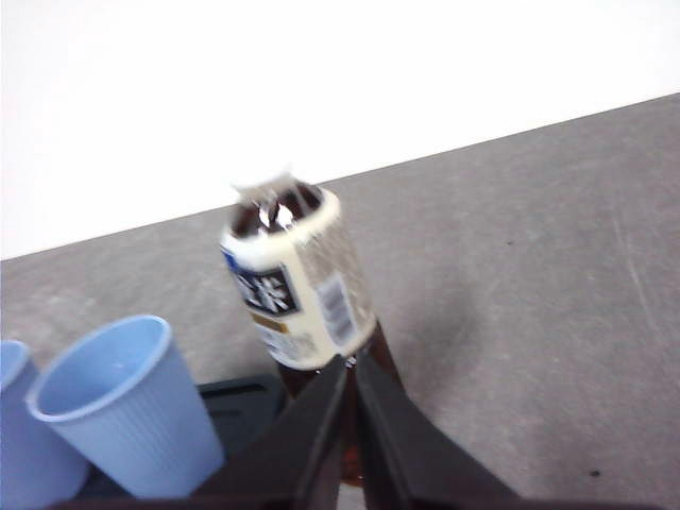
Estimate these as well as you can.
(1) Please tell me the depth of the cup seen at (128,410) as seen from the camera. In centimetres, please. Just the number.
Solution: 25.6
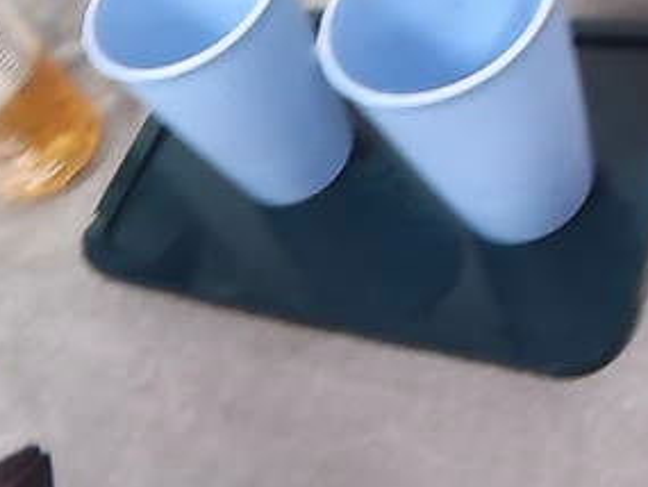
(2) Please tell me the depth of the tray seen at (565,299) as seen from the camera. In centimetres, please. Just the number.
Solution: 37.9
